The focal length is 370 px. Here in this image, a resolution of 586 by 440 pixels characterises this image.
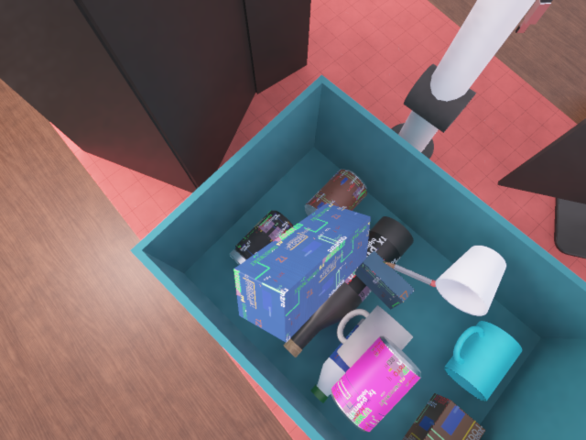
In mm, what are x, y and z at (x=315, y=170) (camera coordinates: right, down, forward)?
(48, -104, 791)

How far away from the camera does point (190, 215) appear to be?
0.56 metres

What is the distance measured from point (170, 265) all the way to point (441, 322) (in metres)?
0.51

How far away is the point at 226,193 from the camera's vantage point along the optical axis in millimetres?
614

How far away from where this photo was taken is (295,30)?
2.433 ft

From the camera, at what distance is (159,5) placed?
0.42m

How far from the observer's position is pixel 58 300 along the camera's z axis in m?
1.62

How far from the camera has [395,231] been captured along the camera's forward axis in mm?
676

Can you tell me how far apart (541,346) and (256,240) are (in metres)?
0.55

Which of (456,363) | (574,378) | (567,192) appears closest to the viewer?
(574,378)

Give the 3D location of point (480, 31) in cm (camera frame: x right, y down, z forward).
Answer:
(24.2, -24.3, 48.0)

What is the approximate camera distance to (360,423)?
48.7 cm

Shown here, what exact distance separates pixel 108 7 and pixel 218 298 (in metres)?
0.51

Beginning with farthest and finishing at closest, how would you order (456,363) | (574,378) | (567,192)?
1. (567,192)
2. (456,363)
3. (574,378)

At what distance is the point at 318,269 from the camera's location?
1.481ft

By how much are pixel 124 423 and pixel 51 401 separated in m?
0.32

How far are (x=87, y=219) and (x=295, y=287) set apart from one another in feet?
5.33

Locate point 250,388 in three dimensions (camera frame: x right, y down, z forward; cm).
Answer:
(-17.5, 69.0, 152.8)

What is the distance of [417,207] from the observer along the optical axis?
26.48 inches

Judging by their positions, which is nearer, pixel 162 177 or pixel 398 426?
pixel 398 426

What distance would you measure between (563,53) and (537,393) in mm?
2144

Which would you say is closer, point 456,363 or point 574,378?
point 574,378

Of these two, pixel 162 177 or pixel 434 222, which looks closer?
pixel 434 222
